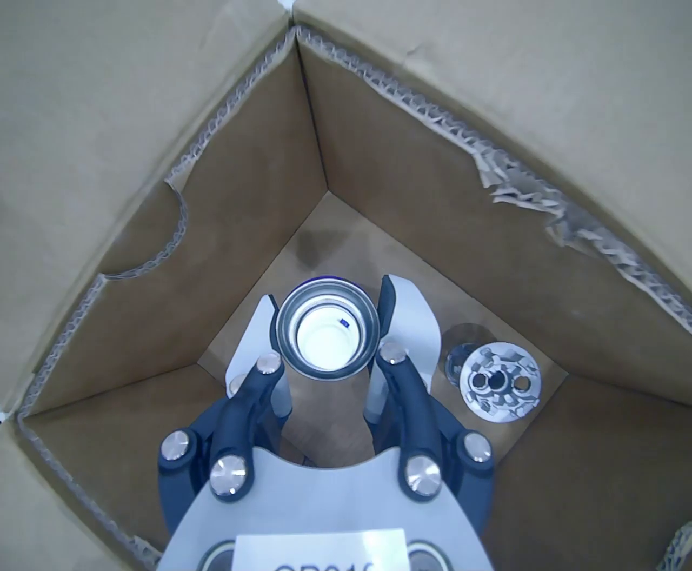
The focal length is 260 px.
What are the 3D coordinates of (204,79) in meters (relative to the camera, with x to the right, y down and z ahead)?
(-0.055, -0.087, 0.102)

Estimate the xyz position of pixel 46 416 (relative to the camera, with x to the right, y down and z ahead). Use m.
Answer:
(-0.149, 0.064, 0.125)

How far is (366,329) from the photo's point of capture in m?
0.096

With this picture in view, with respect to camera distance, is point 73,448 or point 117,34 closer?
point 117,34

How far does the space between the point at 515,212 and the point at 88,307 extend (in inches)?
7.48

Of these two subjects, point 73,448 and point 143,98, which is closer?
point 143,98

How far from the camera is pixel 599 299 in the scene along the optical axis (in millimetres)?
120

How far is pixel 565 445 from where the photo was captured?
19.4cm

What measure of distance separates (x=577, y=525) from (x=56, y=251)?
31.3 cm

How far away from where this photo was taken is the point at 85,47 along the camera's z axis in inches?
3.20

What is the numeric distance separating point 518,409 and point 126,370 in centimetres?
26.4

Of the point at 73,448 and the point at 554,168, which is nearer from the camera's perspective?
the point at 554,168

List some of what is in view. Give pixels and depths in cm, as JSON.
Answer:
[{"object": "upright spray can", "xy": [327, 338], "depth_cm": 9.7}, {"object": "box walls", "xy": [410, 178], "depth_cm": 14.5}]

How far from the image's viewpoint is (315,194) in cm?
24.0

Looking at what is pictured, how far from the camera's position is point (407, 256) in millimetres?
249

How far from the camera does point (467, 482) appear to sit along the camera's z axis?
6.1cm

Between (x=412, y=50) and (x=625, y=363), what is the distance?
0.207m

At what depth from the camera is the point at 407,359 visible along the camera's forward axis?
8.3 centimetres
